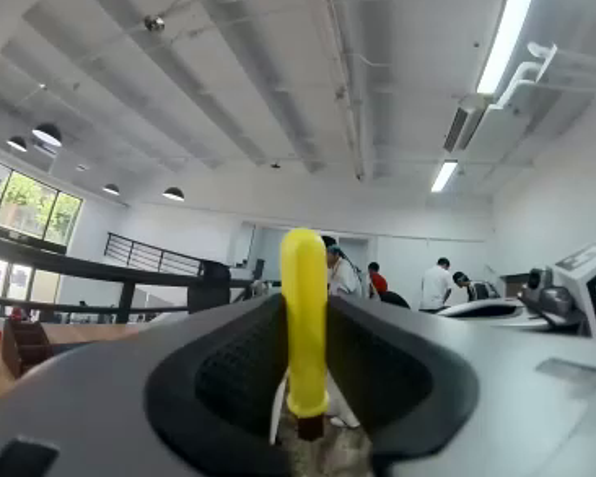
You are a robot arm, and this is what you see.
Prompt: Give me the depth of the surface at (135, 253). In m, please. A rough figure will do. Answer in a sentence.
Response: The depth is 6.7m.

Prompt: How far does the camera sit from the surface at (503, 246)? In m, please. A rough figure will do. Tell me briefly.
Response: Approximately 4.2m.

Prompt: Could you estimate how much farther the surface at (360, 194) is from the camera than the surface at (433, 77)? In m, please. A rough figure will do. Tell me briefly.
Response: Something like 3.2m.

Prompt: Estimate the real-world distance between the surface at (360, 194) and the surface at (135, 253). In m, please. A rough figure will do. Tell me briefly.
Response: About 6.5m.

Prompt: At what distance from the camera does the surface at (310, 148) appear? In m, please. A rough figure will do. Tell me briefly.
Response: About 4.9m.

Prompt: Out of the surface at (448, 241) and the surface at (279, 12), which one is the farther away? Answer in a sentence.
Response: It would be the surface at (448, 241).

